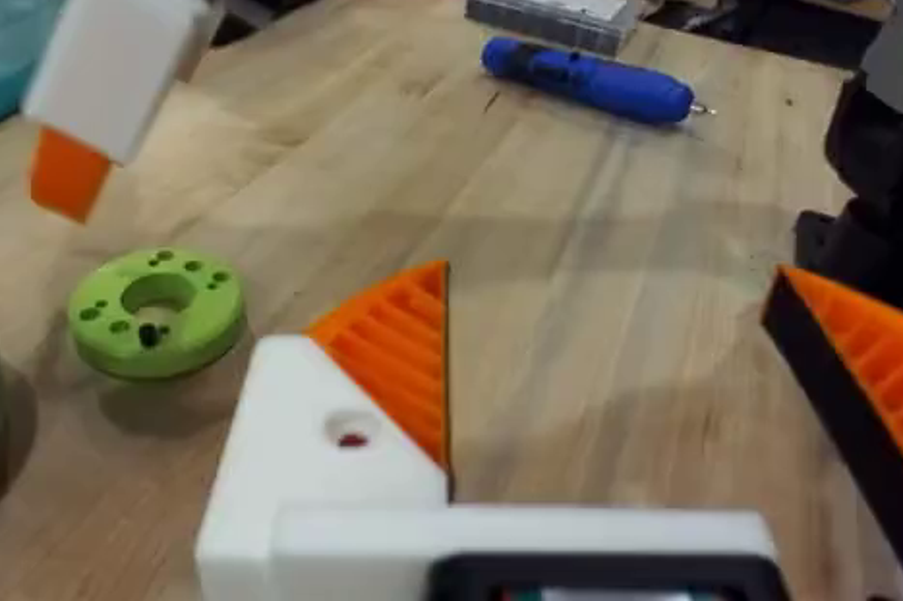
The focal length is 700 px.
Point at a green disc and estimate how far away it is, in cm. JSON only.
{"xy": [136, 290], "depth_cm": 38.8}
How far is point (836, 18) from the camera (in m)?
1.649
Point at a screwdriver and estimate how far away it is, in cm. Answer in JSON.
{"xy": [639, 95], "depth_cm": 64.1}
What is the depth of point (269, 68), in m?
0.669
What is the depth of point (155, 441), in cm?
32.9
